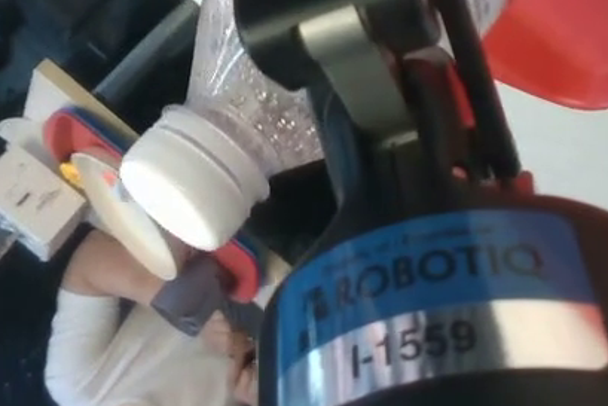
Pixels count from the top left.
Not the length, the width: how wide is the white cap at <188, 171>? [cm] 3.2 centimetres
